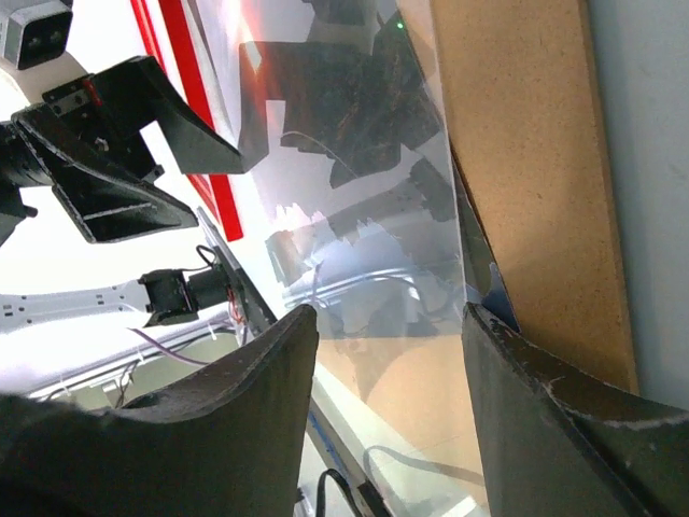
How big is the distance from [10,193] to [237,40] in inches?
10.22

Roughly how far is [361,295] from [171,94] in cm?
26.5

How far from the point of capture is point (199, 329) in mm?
1169

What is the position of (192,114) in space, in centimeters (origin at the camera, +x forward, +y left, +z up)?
(40.2, 12.7, 12.1)

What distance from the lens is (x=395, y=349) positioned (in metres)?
0.226

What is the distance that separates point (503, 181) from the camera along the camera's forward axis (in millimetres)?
116

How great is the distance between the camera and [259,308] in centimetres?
64.3

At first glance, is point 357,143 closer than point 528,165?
No

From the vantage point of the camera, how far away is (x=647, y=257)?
8.6 cm

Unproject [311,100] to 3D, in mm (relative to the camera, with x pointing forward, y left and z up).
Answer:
(220, 15, 74)

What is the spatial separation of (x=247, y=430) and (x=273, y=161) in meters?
0.258

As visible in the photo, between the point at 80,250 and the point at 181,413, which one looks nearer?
the point at 181,413

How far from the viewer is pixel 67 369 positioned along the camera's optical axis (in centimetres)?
108.4

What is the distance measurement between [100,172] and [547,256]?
30.9 cm

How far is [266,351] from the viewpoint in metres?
0.104

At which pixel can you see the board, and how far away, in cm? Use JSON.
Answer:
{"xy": [523, 162], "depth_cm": 10.8}

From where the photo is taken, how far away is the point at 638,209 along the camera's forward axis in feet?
0.279

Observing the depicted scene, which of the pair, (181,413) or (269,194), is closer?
(181,413)
